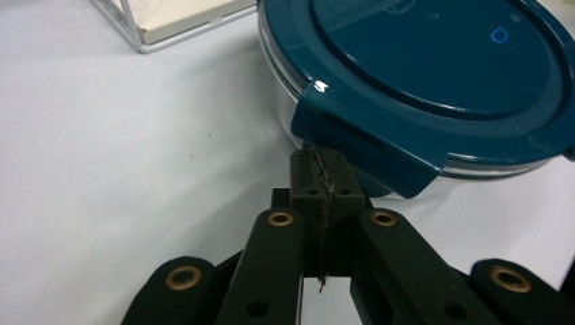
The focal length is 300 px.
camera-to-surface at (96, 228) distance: 13.0 centimetres
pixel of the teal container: (434, 87)
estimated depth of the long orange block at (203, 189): not in this picture
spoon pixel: not in the image
